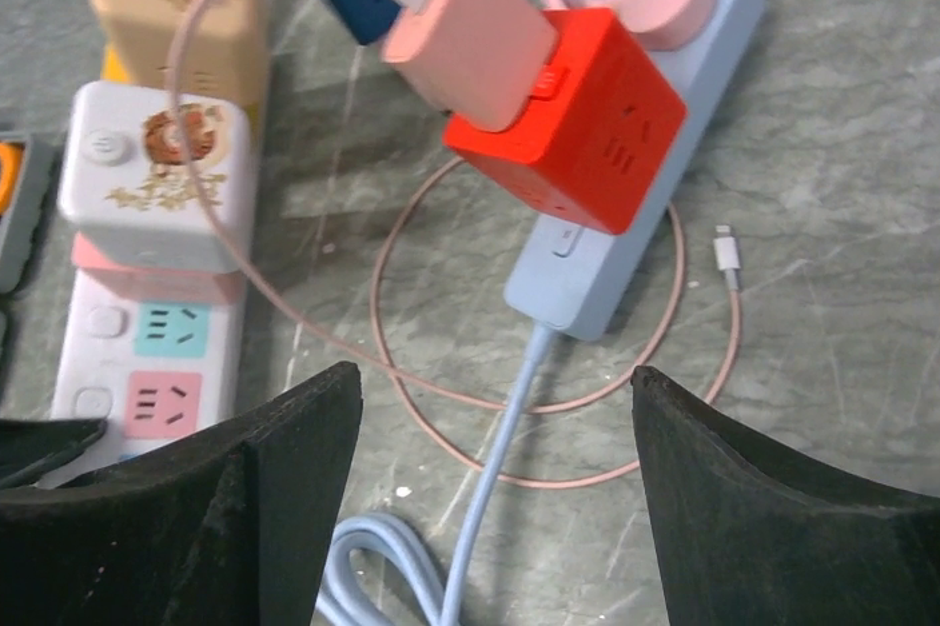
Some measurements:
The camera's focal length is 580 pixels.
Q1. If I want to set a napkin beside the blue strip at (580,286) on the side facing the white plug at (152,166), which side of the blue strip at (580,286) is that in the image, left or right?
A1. left

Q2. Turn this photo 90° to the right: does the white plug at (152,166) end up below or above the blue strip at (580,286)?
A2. above

